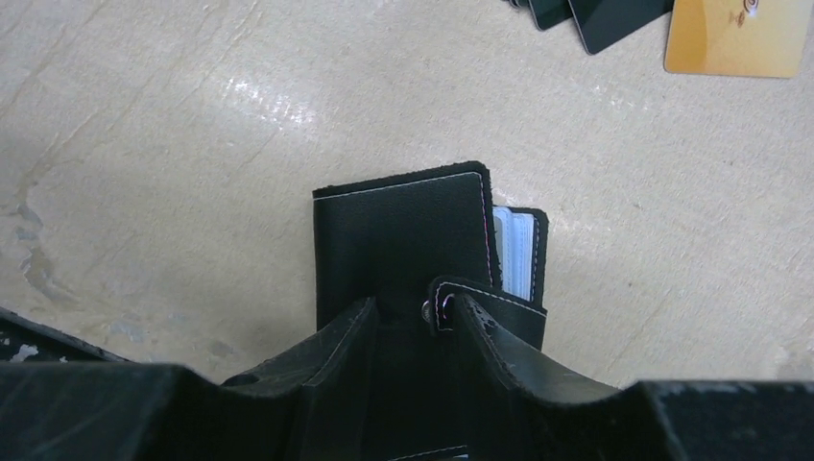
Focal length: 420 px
Would moving the gripper 60 millimetres in its pointing direction leave it still before the orange VIP card near <736, 37>?
yes

In the left-right direction, how far is the orange VIP card near <736, 37> from the fingers? Tell me briefly.
I'd say 124 millimetres right.

